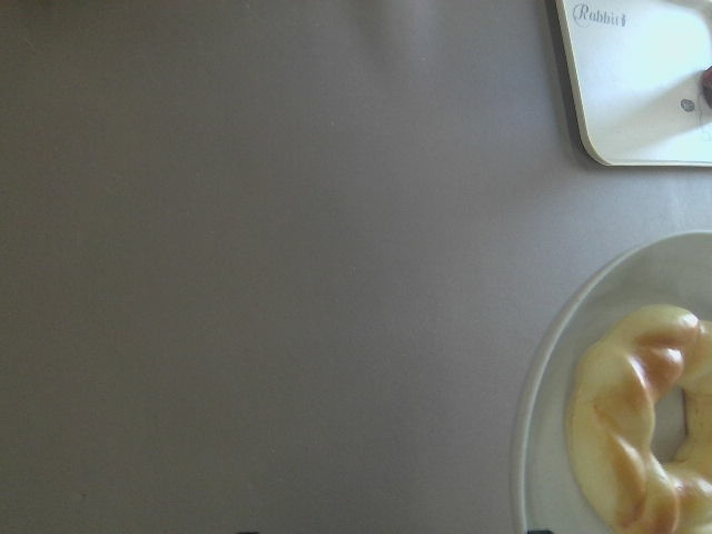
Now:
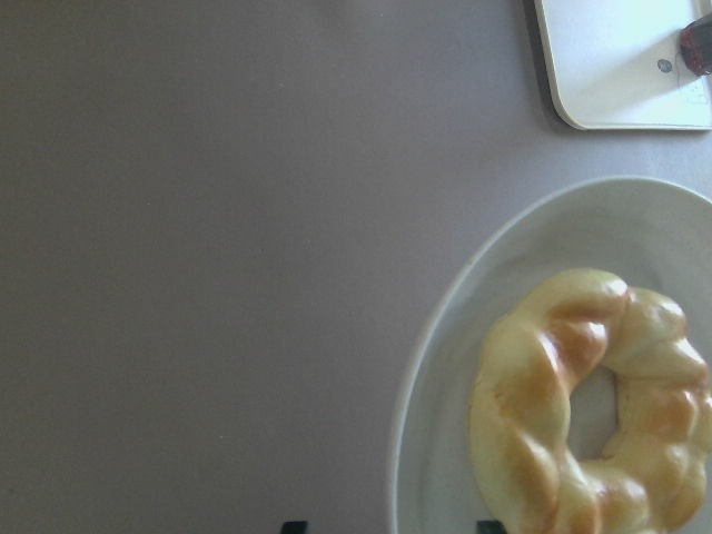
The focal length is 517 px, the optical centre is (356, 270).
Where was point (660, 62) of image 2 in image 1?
[683, 102]
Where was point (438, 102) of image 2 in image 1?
[475, 139]
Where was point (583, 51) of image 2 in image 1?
[610, 92]
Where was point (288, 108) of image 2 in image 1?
[339, 144]
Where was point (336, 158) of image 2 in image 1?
[382, 191]
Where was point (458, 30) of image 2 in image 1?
[494, 72]
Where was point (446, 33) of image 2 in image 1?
[483, 76]
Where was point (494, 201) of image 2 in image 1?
[526, 232]
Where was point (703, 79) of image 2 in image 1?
out of view
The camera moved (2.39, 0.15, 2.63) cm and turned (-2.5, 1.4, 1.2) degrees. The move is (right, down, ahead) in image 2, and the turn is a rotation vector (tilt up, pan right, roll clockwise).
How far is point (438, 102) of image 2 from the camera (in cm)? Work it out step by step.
In image 1: (475, 139)
Lens distortion: small
With the camera's turn undone = (475, 139) rotated by (2.5, -1.4, -1.2) degrees = (460, 113)
Shift in x = 460 - 438 = 22 px
Pixels from centre = 460 - 356 = 104 px
Depth = (focal length * move right - pixels from centre * move ahead) / shift = (517 * 2.39 - 104 * 2.63) / 22 = (1235.63 - 273.52) / 22 = 962.11 / 22 = 43.7 cm
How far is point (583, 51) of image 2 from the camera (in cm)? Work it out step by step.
In image 1: (610, 92)
Lens distortion: small
With the camera's turn undone = (610, 92) rotated by (2.5, -1.4, -1.2) degrees = (594, 63)
Shift in y = 63 - 51 = 12 px
Pixels from centre = 63 - 270 = -207 px
Depth = (focal length * move down - pixels from centre * move ahead) / shift = (517 * 0.15 - (-207) * 2.63) / 12 = (77.55 - (-544.41)) / 12 = 621.96 / 12 = 51.8 cm
